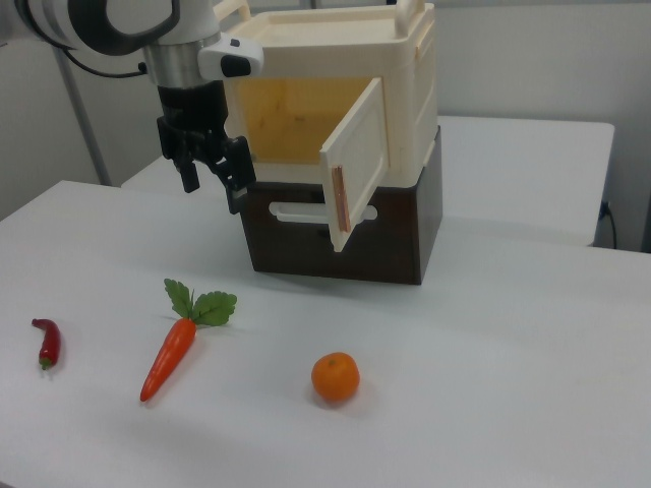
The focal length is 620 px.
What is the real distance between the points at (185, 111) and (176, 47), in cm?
7.5
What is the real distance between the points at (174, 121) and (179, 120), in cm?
0.9
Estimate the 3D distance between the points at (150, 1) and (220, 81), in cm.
14.7
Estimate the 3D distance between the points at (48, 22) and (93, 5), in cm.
6.7
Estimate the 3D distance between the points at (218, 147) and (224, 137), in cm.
1.4
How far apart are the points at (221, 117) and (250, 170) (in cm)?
7.0
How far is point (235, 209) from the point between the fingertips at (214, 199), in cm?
5.2
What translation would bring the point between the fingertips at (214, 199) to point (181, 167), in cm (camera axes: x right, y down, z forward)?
-4.3, -4.3, 0.0
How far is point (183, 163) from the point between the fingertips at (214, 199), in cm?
6.1
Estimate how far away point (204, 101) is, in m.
0.70
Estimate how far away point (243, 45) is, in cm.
69.4
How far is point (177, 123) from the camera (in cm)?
71.3
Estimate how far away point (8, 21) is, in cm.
61.6
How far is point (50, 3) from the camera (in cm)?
57.3
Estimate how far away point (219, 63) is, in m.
0.68
